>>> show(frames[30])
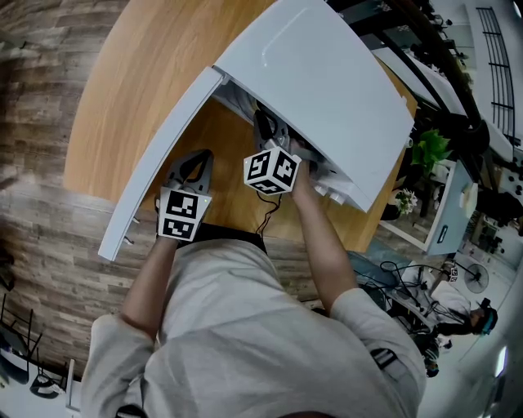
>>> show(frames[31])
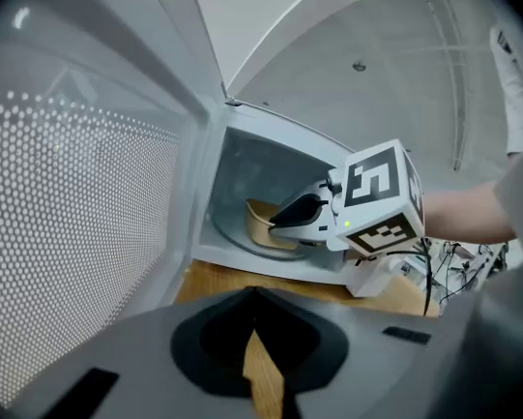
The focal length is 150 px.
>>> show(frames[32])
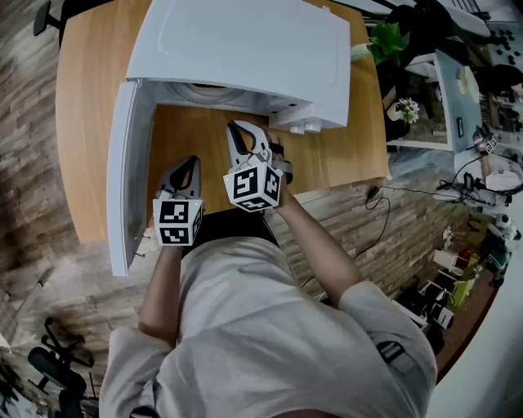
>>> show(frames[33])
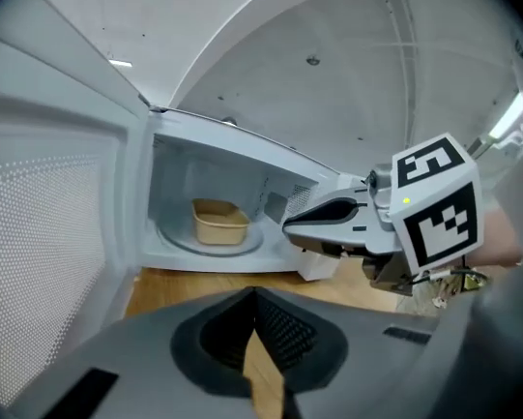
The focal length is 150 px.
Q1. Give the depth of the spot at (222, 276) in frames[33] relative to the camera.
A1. 252 mm.

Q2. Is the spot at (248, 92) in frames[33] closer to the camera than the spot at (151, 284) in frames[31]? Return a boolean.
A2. False

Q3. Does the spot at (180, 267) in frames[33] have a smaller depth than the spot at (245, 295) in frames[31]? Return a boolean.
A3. False

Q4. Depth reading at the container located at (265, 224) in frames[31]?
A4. 237 mm.

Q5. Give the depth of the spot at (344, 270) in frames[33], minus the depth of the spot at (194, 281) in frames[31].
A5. 228 mm.

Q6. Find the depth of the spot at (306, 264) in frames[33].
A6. 309 mm.

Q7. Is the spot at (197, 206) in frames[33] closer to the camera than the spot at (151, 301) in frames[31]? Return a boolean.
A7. False

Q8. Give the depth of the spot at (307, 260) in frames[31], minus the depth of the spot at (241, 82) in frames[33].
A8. -2527 mm.

